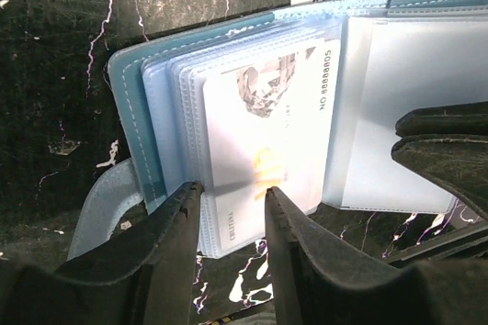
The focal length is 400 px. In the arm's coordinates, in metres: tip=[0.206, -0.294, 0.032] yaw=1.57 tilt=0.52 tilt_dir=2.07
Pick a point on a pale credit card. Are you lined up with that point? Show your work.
Pale credit card: at (268, 98)
Spot straight below the gripper: (226, 188)
Gap right in the image ≈ 0.017 m
Gap up in the image ≈ 0.035 m
Image right, in the arm's axes = (cos(yaw), sin(yaw)) = (cos(1.57), sin(1.57)) = (0.001, 1.000)
Image up, in the arm's axes = (-sin(yaw), cos(yaw)) = (-1.000, 0.001)
Move = gap right × image right + gap up × image up = 0.017 × (0.001, 1.000) + 0.035 × (-1.000, 0.001) = (-0.035, 0.017) m
Goal = tip + move = (0.206, -0.294) + (-0.035, 0.017) = (0.171, -0.277) m
Distance to move = √((-0.035)² + 0.017²) = 0.039 m
Lined up (within 0.02 m)? 0.039 ≥ 0.02, so no
